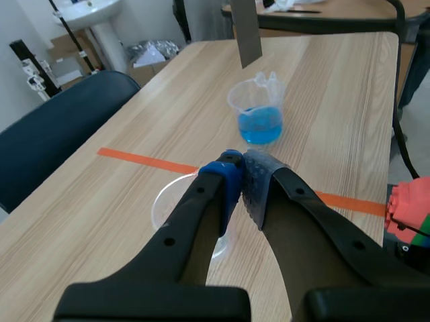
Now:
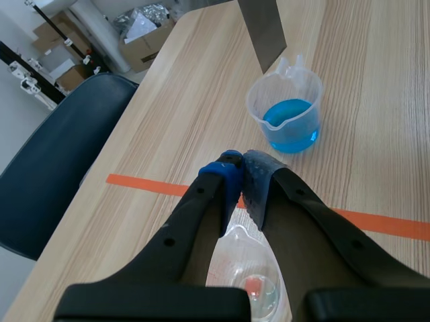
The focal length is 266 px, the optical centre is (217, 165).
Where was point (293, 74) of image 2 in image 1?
[267, 83]
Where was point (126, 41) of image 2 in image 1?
[135, 65]
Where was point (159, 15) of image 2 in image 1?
[170, 51]
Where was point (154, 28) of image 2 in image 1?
[163, 60]
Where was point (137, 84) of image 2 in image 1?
[140, 87]
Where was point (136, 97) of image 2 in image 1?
[138, 95]
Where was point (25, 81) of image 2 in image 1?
[32, 78]
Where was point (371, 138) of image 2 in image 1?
[318, 141]
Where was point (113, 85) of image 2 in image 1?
[120, 82]
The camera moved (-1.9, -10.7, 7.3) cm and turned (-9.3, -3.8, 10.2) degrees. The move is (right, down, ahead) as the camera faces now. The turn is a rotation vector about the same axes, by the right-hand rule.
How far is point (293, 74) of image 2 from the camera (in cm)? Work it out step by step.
Match in image 1: (267, 83)
Lens distortion: small
Without the rotation = (267, 83) rotated by (9.3, 3.8, -10.2) degrees = (269, 21)
Shift in y = 21 − 74 = -53 px
Pixels from centre = 21 − 165 = -144 px
Depth = (focal length × move down − pixels from centre × move ahead) ÷ shift = (266 × (-10.7) − (-144) × 7.3) ÷ (-53) = (-2846.2 − (-1051.2)) ÷ (-53) = -1795 ÷ (-53) = 33.9 cm
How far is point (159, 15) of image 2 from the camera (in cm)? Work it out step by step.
Match in image 1: (170, 51)
Lens distortion: small
Without the rotation = (170, 51) rotated by (9.3, 3.8, -10.2) degrees = (160, 7)
Shift in y = 7 − 15 = -8 px, too small to triangulate
Depth ≈ 218.5 cm
